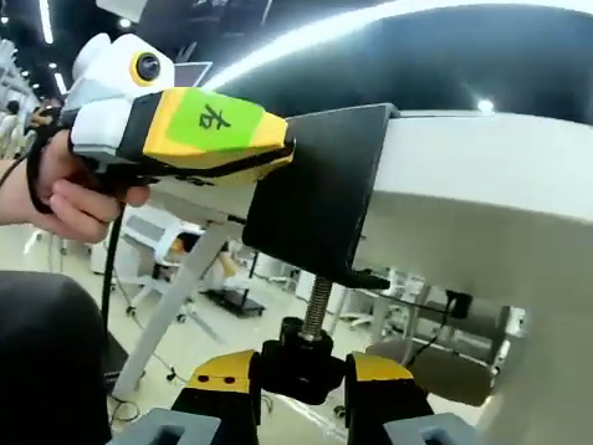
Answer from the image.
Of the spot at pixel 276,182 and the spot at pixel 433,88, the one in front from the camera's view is the spot at pixel 276,182.
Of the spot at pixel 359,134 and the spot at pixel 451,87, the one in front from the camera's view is the spot at pixel 359,134.
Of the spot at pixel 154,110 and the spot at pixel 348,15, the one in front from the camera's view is the spot at pixel 154,110.
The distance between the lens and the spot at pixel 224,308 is 2.05 m.
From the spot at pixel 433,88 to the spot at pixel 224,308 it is 3.20 m.
